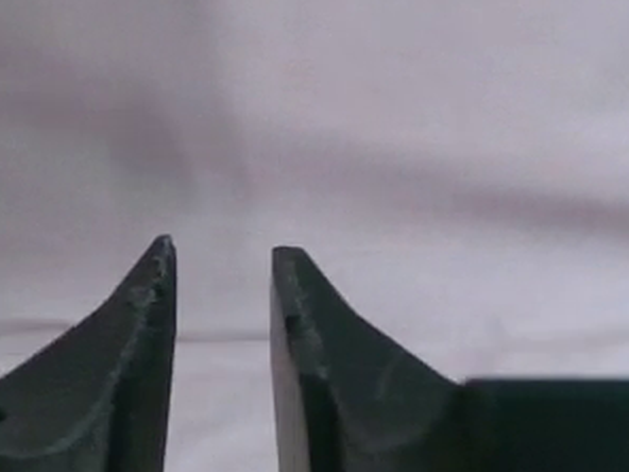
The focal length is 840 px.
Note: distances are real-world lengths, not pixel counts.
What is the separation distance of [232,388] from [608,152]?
0.113 metres

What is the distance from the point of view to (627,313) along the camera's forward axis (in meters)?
0.245

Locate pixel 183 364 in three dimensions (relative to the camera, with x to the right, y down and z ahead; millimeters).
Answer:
(-32, 31, 203)

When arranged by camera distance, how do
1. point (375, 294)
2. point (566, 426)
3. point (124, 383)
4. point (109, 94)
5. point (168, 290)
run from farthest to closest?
point (375, 294), point (109, 94), point (168, 290), point (124, 383), point (566, 426)

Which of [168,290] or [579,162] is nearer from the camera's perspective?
[168,290]

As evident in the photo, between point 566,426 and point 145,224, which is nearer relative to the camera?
point 566,426

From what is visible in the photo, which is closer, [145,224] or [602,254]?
[145,224]

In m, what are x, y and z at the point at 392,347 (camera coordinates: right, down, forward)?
(0.009, 0.013, 0.098)

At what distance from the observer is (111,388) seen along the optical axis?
8.2 centimetres

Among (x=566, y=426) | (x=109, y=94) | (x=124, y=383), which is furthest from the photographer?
(x=109, y=94)

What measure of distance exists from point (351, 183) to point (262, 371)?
0.053m

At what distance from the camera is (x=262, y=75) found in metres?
0.180

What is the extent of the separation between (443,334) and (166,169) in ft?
0.293

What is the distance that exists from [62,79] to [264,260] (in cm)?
6.4

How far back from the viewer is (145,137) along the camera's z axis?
0.176m

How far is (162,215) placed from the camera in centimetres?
18.5

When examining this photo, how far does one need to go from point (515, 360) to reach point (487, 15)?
0.098 m

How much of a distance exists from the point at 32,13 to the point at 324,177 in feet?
0.245

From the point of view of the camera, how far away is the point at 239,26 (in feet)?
0.569

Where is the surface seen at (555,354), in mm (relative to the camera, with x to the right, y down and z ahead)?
(67, 32, 243)

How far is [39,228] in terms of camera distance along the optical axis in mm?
177

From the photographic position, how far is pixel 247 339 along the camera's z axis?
0.206 metres

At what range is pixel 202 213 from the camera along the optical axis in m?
0.188
